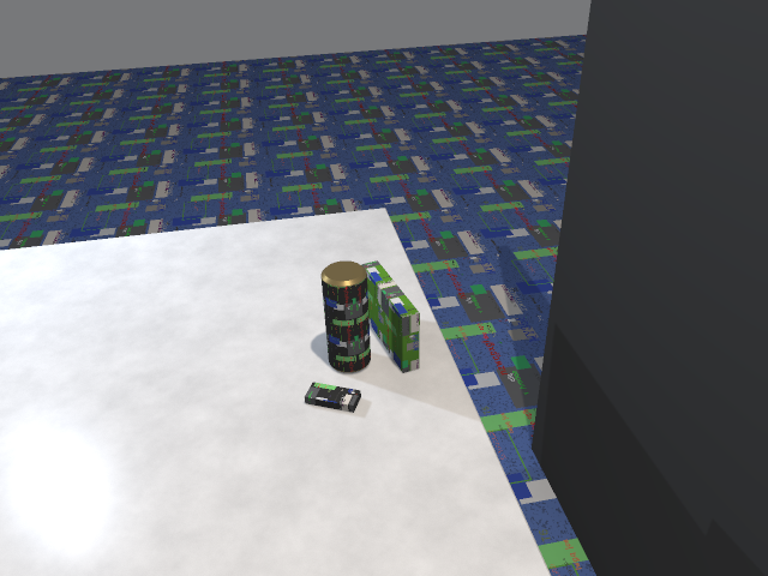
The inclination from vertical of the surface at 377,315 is 0°.
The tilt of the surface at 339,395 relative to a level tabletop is 1°.
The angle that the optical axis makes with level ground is 33°.
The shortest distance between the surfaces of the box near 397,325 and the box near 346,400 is 7 cm.
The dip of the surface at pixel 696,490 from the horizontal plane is 90°.
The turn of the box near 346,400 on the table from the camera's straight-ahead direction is 73°.
